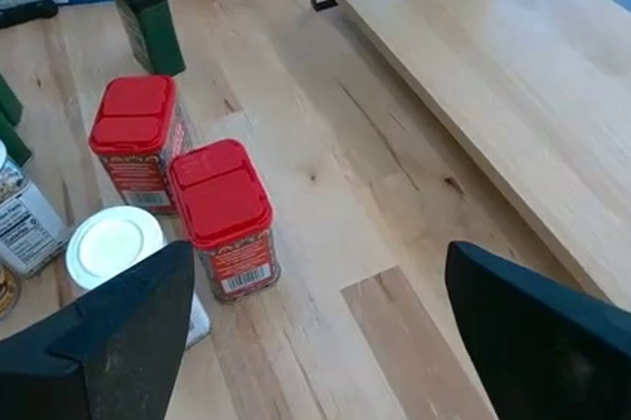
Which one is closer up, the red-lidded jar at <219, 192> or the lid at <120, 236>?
The lid is closer to the camera.
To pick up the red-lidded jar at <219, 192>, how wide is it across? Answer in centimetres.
roughly 4.6 cm
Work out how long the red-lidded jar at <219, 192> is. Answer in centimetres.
My estimate is 9.4 cm.
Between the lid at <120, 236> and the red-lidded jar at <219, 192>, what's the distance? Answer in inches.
approx 2.4 in
